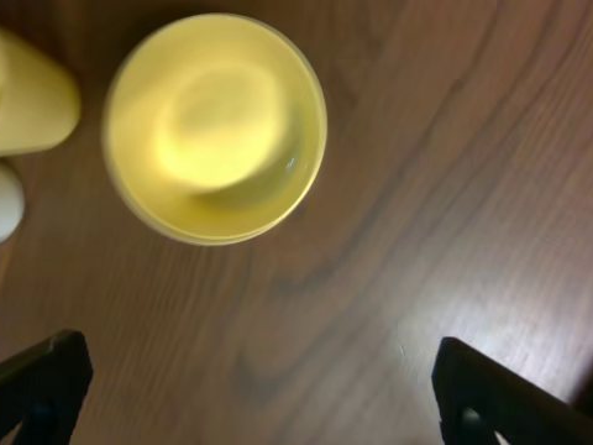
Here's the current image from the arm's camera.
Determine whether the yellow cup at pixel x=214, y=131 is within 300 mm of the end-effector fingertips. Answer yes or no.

yes

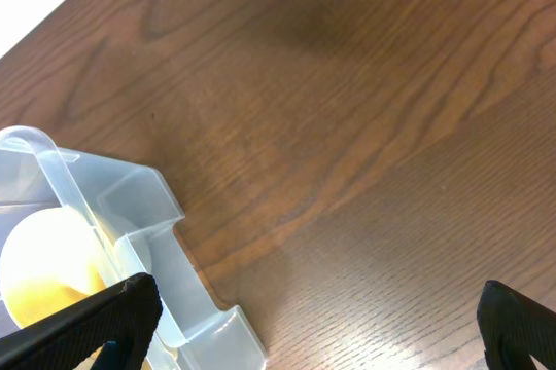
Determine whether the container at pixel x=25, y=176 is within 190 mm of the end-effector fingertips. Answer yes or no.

no

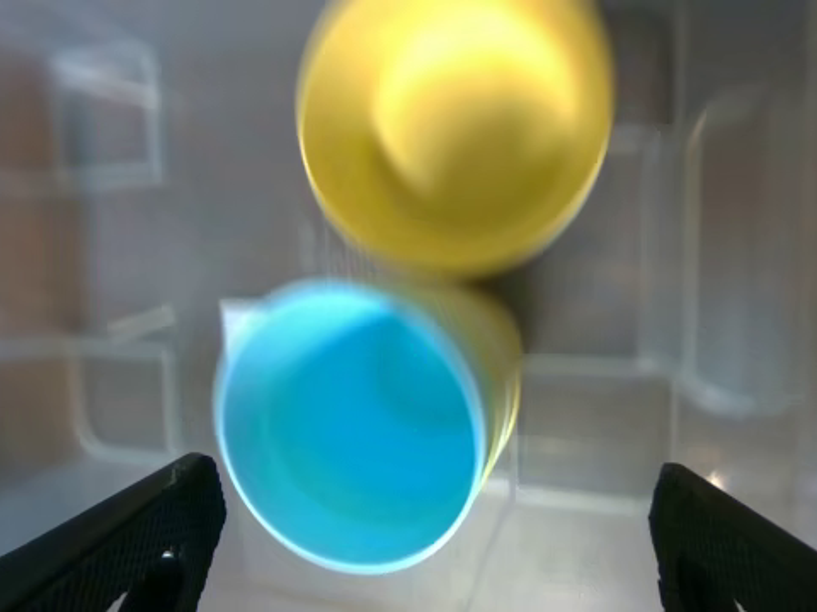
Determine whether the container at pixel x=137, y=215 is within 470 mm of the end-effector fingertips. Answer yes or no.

yes

